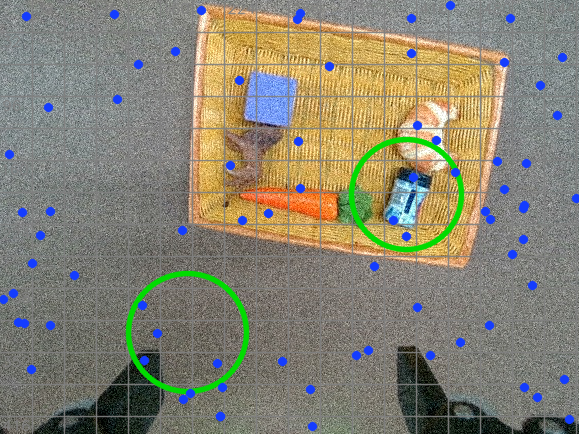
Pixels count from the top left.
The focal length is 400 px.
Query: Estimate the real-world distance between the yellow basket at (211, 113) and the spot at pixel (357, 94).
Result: 206 millimeters.
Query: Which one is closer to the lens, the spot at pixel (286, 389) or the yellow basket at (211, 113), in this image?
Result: The yellow basket at (211, 113).
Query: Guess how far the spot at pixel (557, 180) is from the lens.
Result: 573 millimeters.
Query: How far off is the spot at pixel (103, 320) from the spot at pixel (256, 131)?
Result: 400 millimeters.
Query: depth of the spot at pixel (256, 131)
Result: 559 millimeters.
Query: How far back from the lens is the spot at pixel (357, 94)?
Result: 562 millimeters.
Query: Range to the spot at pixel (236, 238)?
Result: 623 millimeters.
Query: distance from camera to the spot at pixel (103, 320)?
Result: 666 millimeters.
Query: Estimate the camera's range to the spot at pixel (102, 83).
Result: 586 millimeters.
